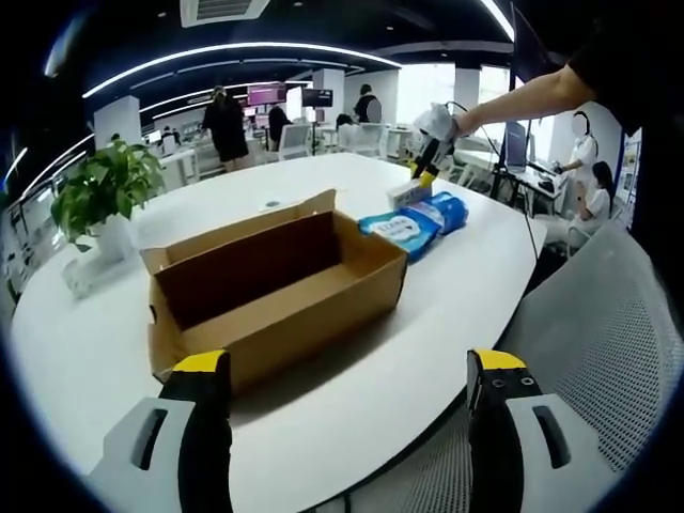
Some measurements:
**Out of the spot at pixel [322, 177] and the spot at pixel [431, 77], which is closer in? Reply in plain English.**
Comparing the spot at pixel [322, 177] with the spot at pixel [431, 77], the nearer to the camera is the spot at pixel [322, 177].

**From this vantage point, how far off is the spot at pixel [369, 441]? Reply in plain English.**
Looking through the camera, the spot at pixel [369, 441] is about 15.7 cm away.

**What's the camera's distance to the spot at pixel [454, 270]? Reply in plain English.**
The camera is separated from the spot at pixel [454, 270] by 37.2 cm.

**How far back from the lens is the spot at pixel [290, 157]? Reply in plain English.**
The distance between the lens and the spot at pixel [290, 157] is 252.1 cm.

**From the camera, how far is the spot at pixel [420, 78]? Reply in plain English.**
The spot at pixel [420, 78] is at a depth of 417.2 cm.

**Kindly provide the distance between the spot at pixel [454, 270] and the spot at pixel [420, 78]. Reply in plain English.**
The actual distance between the spot at pixel [454, 270] and the spot at pixel [420, 78] is close to 602.9 cm.

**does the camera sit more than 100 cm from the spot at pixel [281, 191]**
No.

